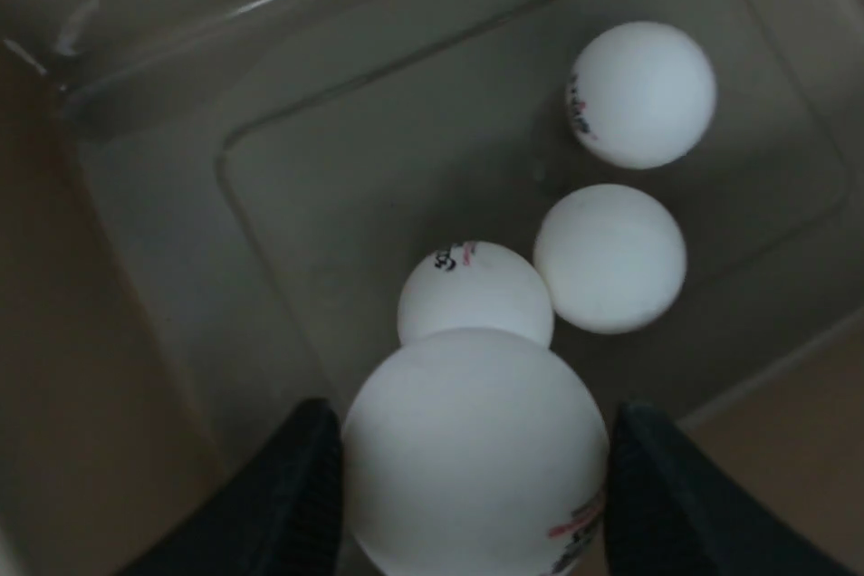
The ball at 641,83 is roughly 4 centimetres across.
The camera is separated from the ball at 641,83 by 22 centimetres.
